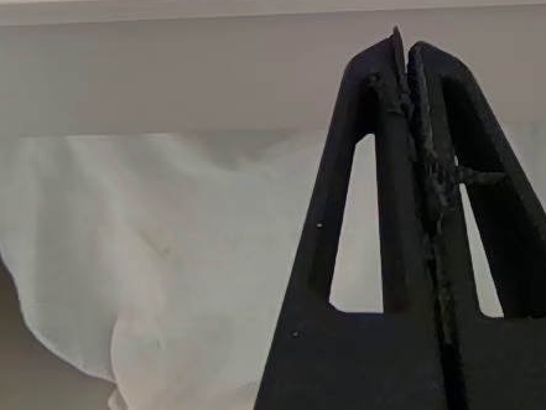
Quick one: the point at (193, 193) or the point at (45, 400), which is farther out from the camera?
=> The point at (45, 400) is deeper.
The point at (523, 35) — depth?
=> Looks like 15.1 inches.
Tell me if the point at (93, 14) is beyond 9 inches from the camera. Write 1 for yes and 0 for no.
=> 1
